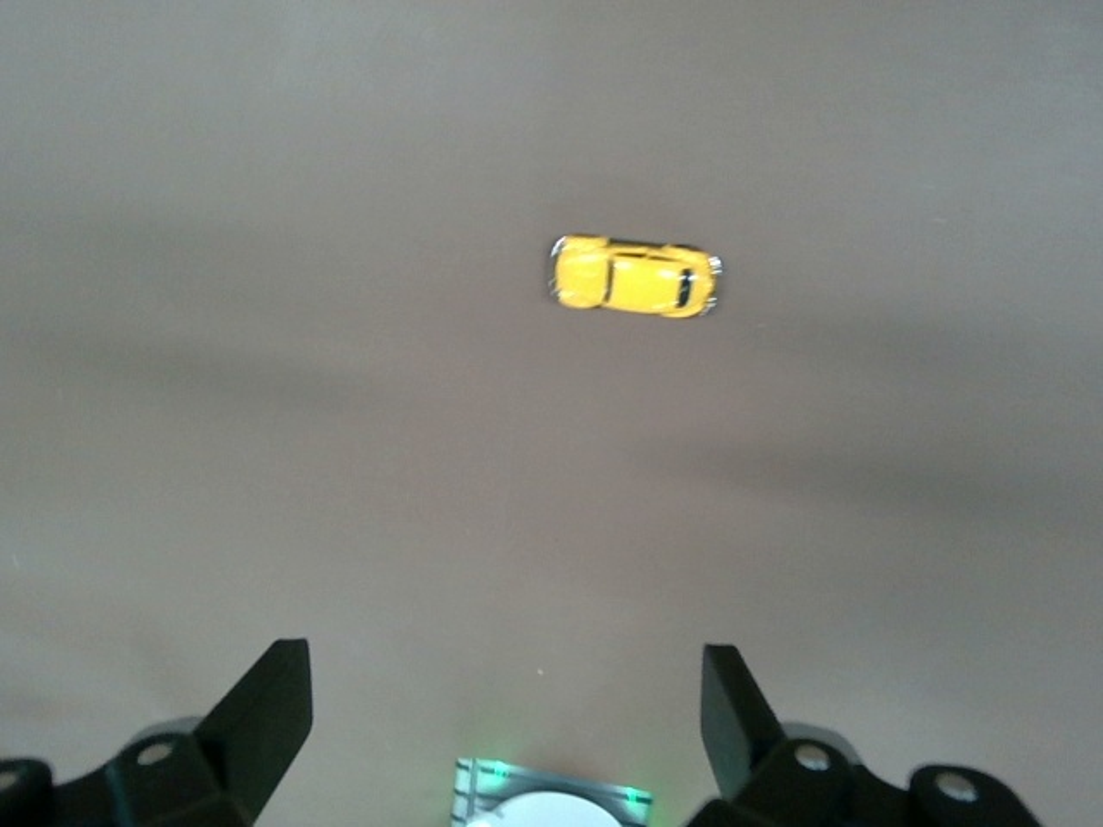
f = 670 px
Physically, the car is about 10.9cm in length.
